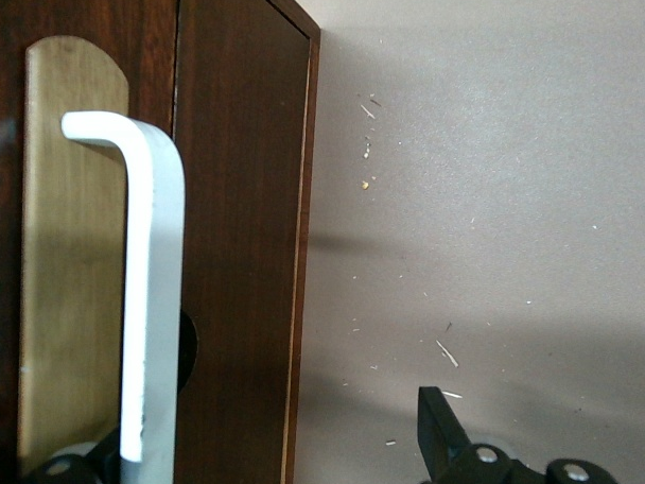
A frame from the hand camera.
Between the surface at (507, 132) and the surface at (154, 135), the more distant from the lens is the surface at (507, 132).
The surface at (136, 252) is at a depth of 10cm.
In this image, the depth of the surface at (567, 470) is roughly 10cm.
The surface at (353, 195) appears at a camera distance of 24cm.
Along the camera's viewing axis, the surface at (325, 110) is 25cm out.
